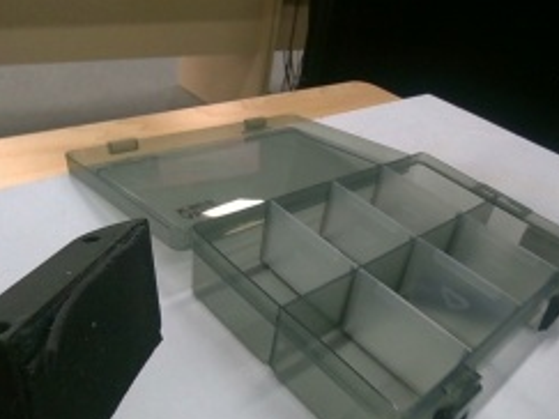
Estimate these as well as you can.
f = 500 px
How far does the surface at [458, 178] lie from the point of view of this shot?

About 0.332 m

Does the camera see the surface at [235, 279] at a greater distance than the surface at [523, 249]?

Nope

Looking at this photo, what's the depth of the surface at [171, 31]?

About 1.657 m

Taking depth into account, what's the distance between the surface at [235, 279] and the surface at [458, 178]?

About 0.189 m

Please give distance of the surface at [495, 376] from the surface at [102, 136].

About 0.354 m

What's the z-distance of the surface at [47, 8] from the camera?

About 1.410 m

What's the z-distance of the surface at [102, 136] from the camera?

About 0.437 m

What's the distance between the surface at [523, 249] and the surface at [47, 8]?

About 1.469 m

